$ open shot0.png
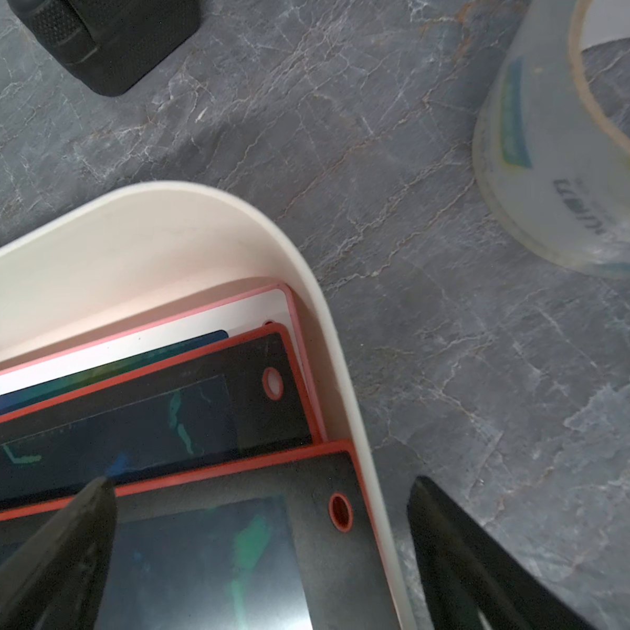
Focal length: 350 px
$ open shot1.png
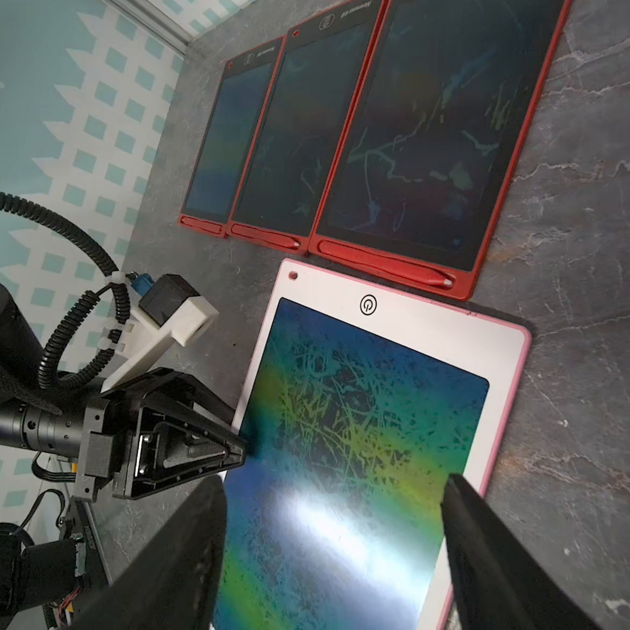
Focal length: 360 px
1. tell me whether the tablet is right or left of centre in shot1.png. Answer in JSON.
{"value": "right"}
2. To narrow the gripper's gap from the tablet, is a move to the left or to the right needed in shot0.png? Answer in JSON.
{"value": "left"}
